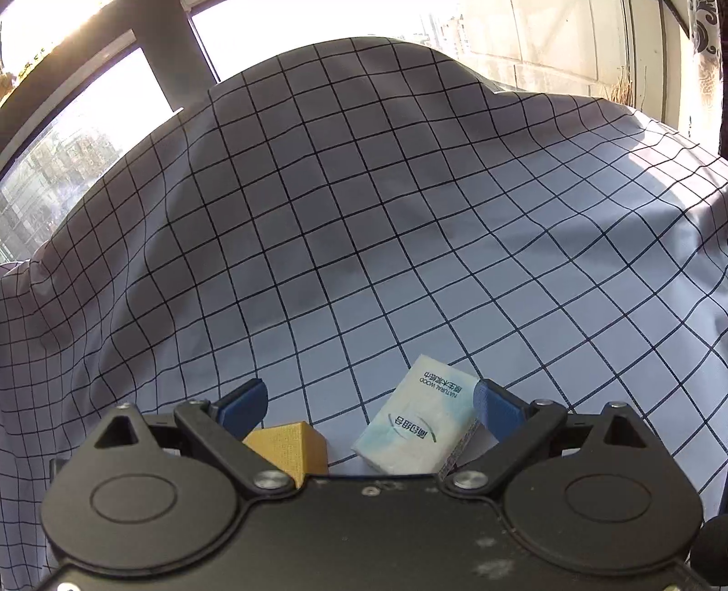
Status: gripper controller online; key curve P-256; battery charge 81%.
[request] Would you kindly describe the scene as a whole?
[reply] A large grey-blue cloth with a dark grid pattern is draped across most of the view, with bright windows and a pale wall behind it. A small gold-coloured block and a pale packet bearing printed characters lie on the cloth. The dark gripper, with a blue pad on each finger, occupies the lower part of the view.
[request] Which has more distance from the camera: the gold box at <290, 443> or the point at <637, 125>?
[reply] The point at <637, 125>.
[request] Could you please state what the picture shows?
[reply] The picture shows a black gripper with blue-tipped fingers in front of a checked cloth, on which a gold-coloured block and a pale packet with printed text are resting.
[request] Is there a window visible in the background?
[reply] Yes, a window is visible in the background.
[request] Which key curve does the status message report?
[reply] The status message reports the key curve as P-256.
